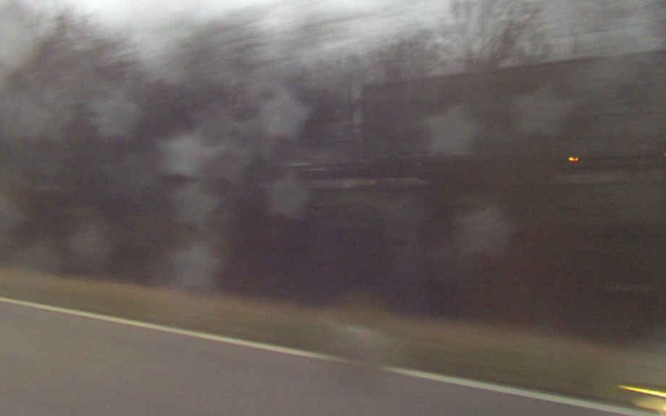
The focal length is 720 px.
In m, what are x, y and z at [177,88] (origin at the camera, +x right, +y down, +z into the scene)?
(-3.09, -2.30, 13.85)

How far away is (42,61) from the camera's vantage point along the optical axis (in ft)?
58.1

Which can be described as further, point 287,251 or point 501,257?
point 287,251

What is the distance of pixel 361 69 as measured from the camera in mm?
11800

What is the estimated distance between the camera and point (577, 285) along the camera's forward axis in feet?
30.6

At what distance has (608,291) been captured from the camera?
366 inches

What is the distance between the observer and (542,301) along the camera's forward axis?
32.4 ft

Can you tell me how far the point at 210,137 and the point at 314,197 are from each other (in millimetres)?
2183

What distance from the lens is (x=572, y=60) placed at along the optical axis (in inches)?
376

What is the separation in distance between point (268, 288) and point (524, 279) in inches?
202

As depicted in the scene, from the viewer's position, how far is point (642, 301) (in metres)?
13.9

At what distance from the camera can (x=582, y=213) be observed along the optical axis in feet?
31.1

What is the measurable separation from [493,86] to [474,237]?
2.07 m

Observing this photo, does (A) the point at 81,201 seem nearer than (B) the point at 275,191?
No

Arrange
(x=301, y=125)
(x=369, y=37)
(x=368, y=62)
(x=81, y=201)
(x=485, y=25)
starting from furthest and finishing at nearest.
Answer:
(x=81, y=201)
(x=301, y=125)
(x=368, y=62)
(x=369, y=37)
(x=485, y=25)

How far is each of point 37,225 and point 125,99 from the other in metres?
3.41

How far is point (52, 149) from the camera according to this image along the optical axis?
52.0ft

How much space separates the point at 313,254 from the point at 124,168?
18.9 ft

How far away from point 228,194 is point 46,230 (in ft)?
15.5

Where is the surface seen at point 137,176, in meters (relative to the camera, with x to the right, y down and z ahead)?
(-4.08, -0.63, 14.55)

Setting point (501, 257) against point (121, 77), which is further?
point (121, 77)

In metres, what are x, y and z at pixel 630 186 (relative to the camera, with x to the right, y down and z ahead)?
(3.61, -0.26, 9.38)

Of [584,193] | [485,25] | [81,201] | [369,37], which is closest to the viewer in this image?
[584,193]
